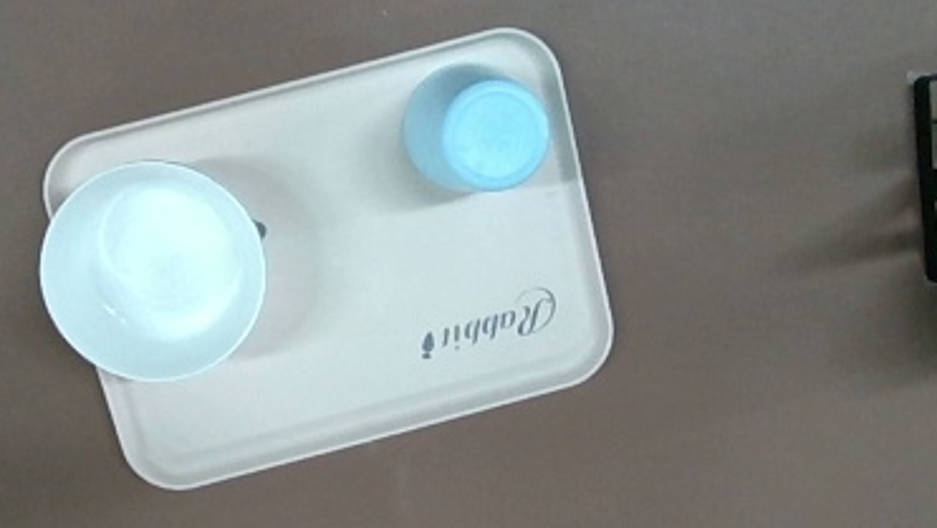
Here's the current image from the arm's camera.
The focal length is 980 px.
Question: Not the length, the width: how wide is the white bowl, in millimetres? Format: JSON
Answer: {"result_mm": 119}

